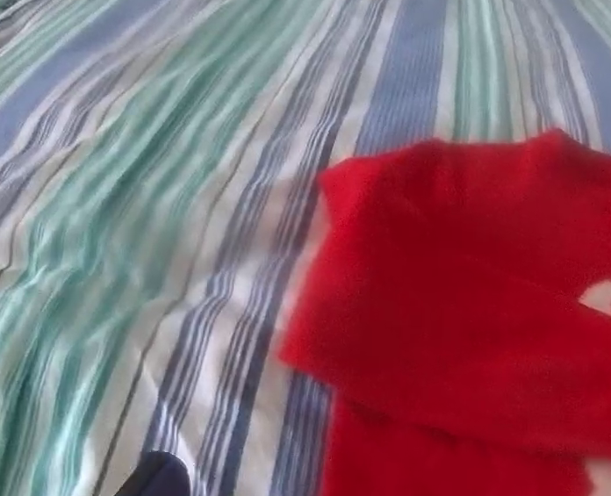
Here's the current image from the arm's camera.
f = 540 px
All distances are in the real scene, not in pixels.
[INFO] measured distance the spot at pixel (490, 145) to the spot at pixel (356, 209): 0.14 m
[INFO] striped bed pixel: (84, 178)
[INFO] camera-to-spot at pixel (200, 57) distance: 0.44 m
